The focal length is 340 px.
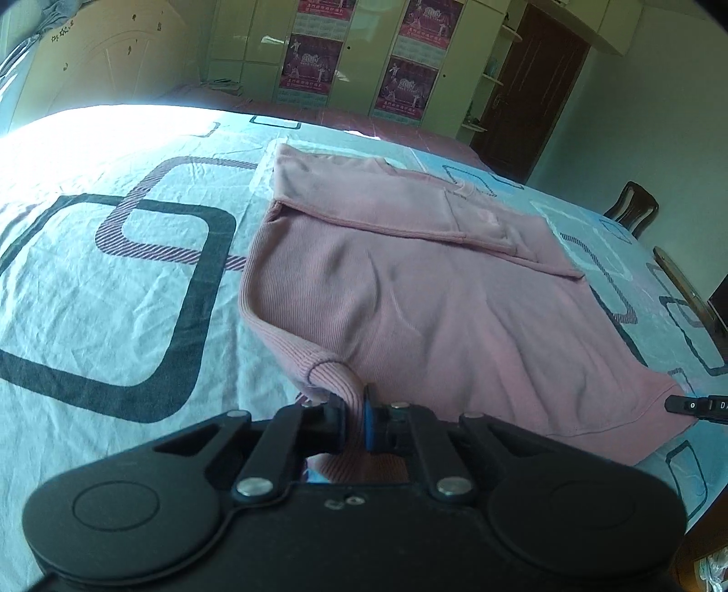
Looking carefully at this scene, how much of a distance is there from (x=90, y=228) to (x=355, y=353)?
29.3 centimetres

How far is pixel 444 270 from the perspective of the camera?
0.366m

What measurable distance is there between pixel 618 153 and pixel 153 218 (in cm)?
338.9

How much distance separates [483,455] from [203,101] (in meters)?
1.993

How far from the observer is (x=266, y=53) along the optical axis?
6.247 feet

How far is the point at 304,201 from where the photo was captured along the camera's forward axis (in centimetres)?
38.4

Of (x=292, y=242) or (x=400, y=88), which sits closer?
(x=292, y=242)

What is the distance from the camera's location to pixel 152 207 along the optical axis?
12.30 inches

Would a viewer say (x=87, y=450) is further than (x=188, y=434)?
Yes

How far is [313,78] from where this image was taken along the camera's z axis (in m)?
2.092

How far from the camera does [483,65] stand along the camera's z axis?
2045 mm

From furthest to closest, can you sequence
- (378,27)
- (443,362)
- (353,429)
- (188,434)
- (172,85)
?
(378,27), (172,85), (443,362), (353,429), (188,434)

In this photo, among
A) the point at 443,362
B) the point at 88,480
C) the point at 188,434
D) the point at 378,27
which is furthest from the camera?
the point at 378,27

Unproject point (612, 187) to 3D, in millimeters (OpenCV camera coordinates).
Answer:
(2262, -1070, 2220)

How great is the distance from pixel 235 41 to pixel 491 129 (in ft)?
8.246

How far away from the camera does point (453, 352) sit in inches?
10.89

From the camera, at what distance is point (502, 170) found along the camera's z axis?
3234mm

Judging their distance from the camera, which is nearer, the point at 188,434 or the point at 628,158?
the point at 188,434

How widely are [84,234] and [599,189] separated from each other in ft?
11.287

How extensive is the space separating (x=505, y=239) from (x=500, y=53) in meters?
3.056

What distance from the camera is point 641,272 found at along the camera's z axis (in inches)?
25.11

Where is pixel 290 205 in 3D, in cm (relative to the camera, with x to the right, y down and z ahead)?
(-7.2, -11.4, 35.5)

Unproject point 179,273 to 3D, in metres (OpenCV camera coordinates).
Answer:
(-0.150, -0.030, 0.258)
